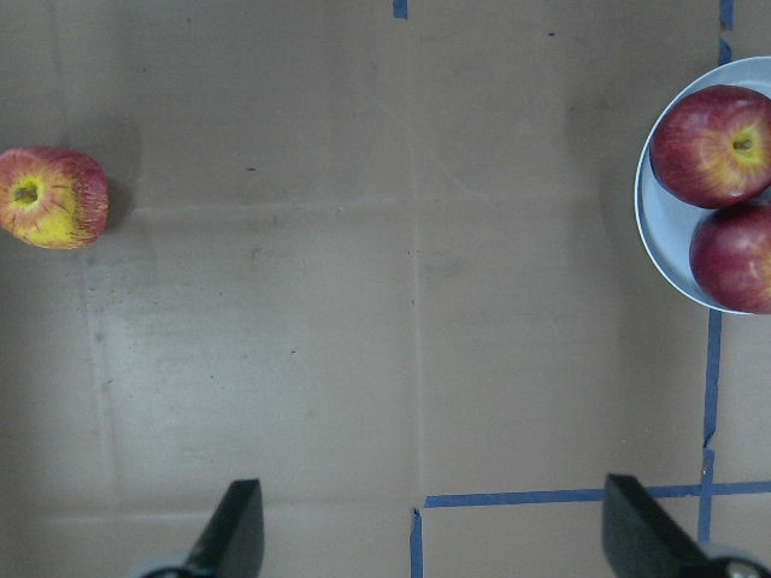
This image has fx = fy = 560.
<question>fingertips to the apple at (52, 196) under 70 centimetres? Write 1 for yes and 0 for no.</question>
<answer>1</answer>
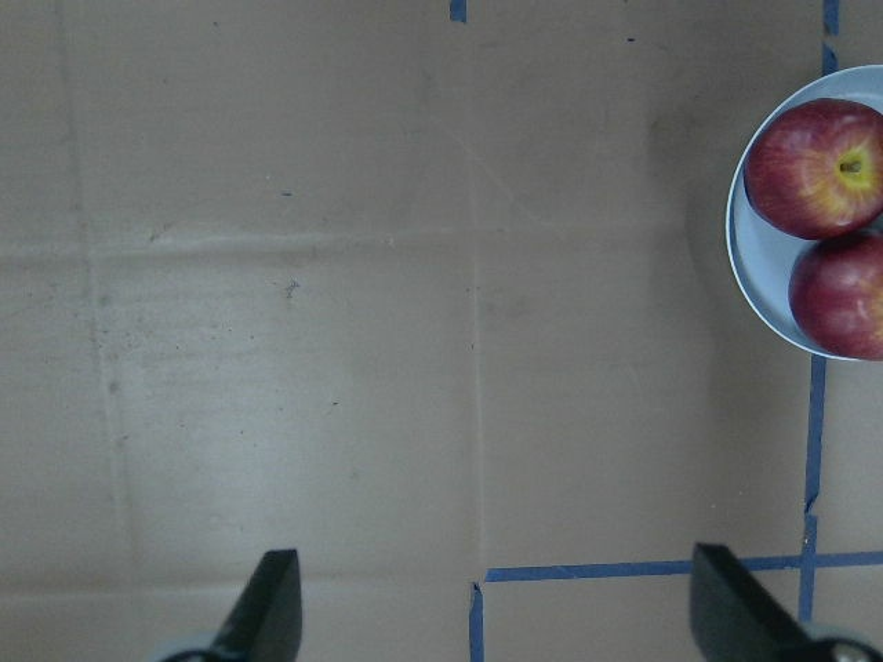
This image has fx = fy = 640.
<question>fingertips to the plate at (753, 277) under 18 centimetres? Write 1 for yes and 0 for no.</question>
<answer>0</answer>
